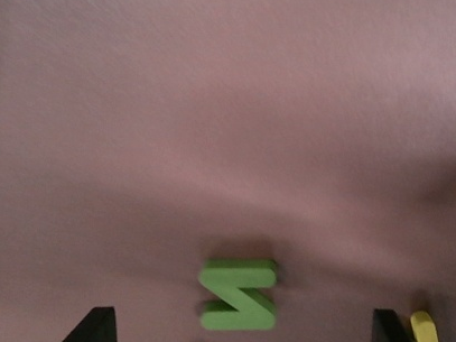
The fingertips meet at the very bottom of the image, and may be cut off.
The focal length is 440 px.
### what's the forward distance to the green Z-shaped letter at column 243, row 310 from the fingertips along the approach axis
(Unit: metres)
0.020 m more.

